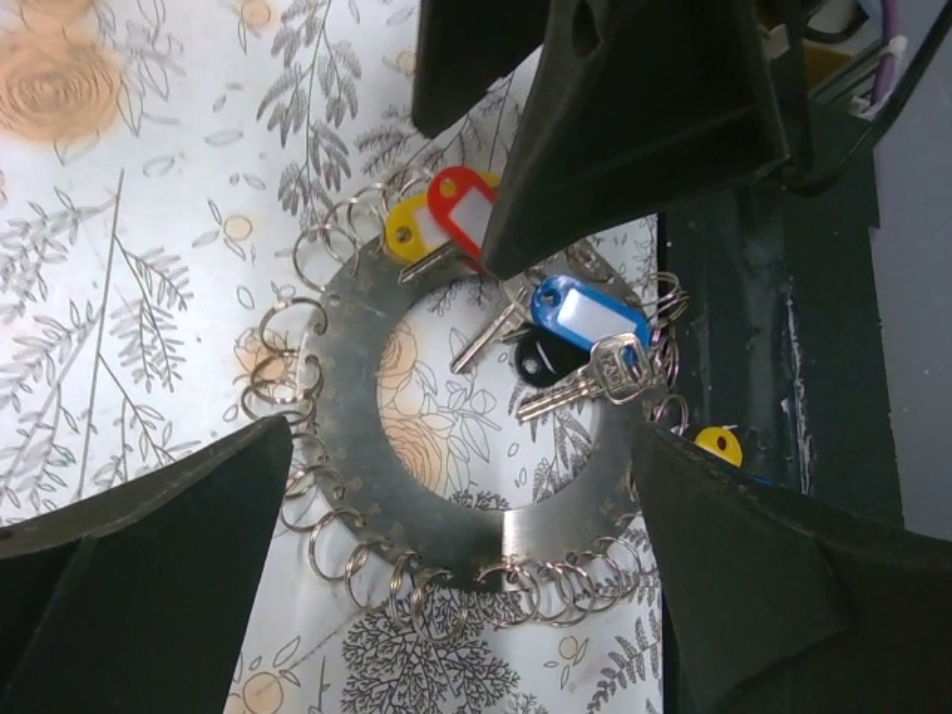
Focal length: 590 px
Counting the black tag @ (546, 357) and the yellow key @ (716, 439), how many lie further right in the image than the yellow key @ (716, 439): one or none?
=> None
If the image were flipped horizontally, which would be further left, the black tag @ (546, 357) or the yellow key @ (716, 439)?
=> The yellow key
